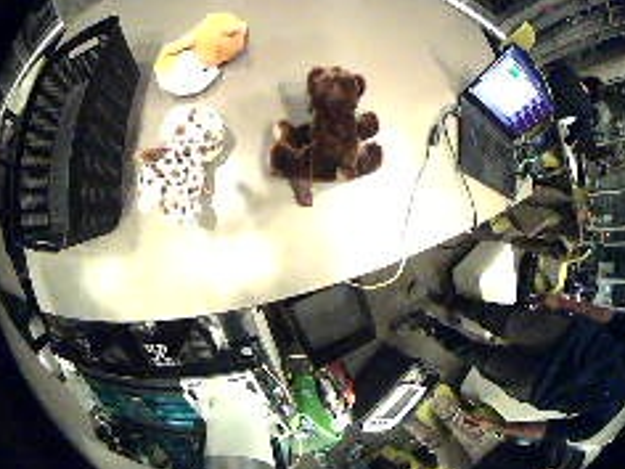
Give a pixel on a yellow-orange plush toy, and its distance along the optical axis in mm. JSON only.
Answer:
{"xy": [202, 51], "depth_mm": 208}

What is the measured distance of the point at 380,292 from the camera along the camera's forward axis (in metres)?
1.175

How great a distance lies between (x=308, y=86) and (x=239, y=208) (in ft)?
0.720

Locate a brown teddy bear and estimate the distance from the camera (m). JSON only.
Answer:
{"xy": [327, 128], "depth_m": 0.249}

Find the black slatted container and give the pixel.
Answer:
(75, 133)

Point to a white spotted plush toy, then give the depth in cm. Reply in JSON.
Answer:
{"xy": [181, 165], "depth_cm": 22.0}

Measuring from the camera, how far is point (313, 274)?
0.349 m

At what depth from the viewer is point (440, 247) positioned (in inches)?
49.74

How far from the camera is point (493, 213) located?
1.531 ft

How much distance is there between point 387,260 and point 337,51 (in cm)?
46.3

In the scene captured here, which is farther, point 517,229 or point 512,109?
point 517,229

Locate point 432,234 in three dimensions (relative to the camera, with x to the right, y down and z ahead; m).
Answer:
(0.272, 0.008, 0.406)

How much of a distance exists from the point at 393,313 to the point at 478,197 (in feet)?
3.233

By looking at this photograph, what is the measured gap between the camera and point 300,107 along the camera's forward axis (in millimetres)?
315

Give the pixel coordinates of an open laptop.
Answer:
(512, 94)

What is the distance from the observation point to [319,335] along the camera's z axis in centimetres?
105.4

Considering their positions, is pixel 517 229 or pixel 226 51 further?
pixel 517 229

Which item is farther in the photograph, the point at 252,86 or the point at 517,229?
the point at 517,229

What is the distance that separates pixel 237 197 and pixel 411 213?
0.336 metres

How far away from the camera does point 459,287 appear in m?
1.171

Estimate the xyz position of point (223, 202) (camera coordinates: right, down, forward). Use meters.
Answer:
(-0.143, -0.047, 0.306)

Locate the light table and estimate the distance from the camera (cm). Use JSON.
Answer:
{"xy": [393, 41], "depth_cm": 33.9}

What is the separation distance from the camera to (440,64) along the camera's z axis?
37.9 centimetres
